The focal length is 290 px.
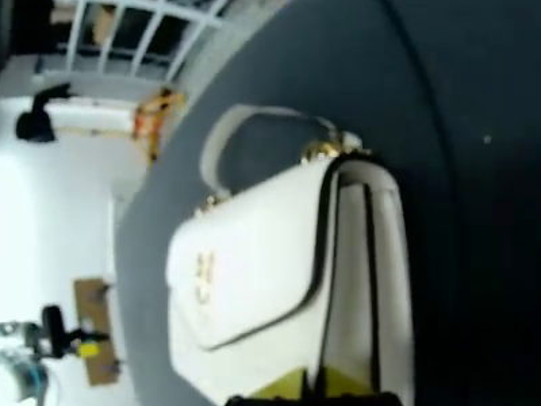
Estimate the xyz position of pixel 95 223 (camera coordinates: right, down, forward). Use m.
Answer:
(-1.763, 0.120, 2.511)

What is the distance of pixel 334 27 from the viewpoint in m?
0.186

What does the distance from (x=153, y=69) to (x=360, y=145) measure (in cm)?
403.5

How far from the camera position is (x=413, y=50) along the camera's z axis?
0.134m

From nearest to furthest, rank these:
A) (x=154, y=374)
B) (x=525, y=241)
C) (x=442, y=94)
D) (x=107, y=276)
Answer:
(x=525, y=241) < (x=442, y=94) < (x=154, y=374) < (x=107, y=276)

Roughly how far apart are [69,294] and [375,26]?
294.6 cm

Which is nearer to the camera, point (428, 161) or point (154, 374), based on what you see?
point (428, 161)

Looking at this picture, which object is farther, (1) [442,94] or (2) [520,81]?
(1) [442,94]

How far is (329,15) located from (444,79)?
12.1 centimetres

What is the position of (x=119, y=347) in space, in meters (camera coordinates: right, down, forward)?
(-1.453, 1.227, 2.164)

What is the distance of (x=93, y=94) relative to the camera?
280.2cm

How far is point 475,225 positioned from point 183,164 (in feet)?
1.198

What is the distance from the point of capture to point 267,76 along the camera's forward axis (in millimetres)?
248

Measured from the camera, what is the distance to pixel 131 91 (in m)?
3.145

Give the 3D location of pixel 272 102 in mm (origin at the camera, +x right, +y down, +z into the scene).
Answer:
(0, -86, 235)

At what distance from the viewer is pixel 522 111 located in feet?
0.283

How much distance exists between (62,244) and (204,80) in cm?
200.2

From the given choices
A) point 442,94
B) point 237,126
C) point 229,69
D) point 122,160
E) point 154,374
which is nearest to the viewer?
point 442,94

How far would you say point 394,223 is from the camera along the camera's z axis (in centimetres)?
12.5

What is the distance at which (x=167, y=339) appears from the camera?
0.427m

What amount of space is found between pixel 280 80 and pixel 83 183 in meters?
2.998

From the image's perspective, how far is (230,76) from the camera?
0.310m

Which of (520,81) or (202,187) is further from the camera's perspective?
(202,187)
